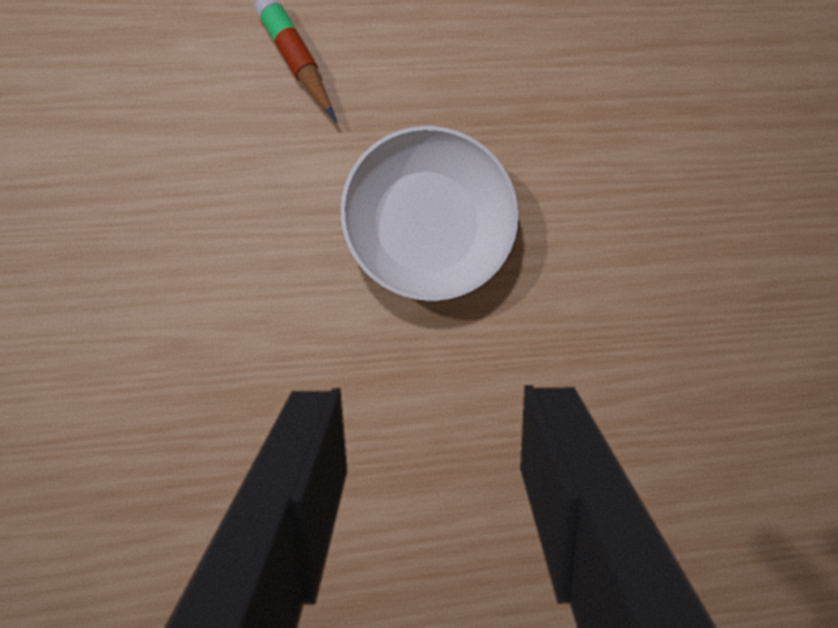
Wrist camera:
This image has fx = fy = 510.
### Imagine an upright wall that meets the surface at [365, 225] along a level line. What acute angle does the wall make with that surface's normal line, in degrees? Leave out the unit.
40

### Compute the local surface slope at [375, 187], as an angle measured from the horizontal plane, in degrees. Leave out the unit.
40

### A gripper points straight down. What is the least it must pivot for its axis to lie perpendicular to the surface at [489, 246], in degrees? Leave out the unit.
44

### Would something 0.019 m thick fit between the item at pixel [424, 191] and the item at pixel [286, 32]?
yep

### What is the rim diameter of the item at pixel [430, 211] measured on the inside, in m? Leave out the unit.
0.114

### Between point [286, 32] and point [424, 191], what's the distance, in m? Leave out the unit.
0.147

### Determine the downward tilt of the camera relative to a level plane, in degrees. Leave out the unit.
83

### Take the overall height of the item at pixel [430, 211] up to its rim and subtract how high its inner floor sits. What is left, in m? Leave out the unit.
0.025

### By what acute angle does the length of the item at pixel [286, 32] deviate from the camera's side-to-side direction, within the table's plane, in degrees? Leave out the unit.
59

